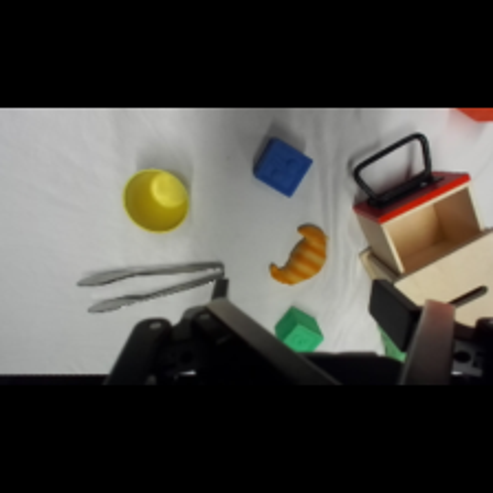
Before I do anything, I need to know how wide the blue block is. Give it in inches. Answer: 2.3 inches
Check which of the blue block and the orange ridged toy located at (309, 258) is farther from the camera. Answer: The orange ridged toy
